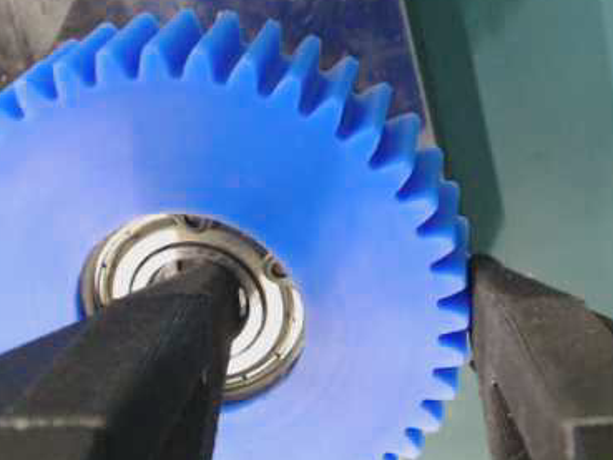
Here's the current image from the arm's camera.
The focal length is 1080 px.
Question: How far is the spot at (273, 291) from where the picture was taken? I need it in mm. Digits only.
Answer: 158

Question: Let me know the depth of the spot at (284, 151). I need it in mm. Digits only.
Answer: 144

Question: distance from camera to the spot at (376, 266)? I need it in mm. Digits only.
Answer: 150

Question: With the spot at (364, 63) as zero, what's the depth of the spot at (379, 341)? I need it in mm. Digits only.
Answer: -60

